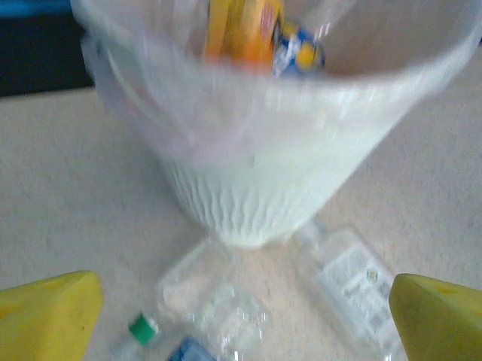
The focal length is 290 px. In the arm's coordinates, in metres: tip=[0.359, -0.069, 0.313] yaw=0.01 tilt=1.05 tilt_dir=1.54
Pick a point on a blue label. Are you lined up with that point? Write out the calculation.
Blue label: pixel (190, 350)
Where the gripper would land if lowered straight down: (231, 346)
Gap right in the picture ~ -0.040 m
Gap up in the picture ~ -0.007 m
Picture right, in the arm's axes = (cos(yaw), sin(yaw)) = (cos(0.01), sin(0.01)) = (1.000, 0.010)
Picture up, in the arm's axes = (-sin(yaw), cos(yaw)) = (-0.010, 1.000)
Move = gap right * picture right + gap up * picture up = -0.040 * (1.000, 0.010) + (-0.007) * (-0.010, 1.000) = (-0.040, -0.007) m
Target = tip + move = (0.359, -0.069) + (-0.040, -0.007) = (0.319, -0.076) m
Length of the move = sqrt((-0.040)**2 + (-0.007)**2) = 0.041 m
Lined up (within 0.02 m)? 0.041 >= 0.02, so no
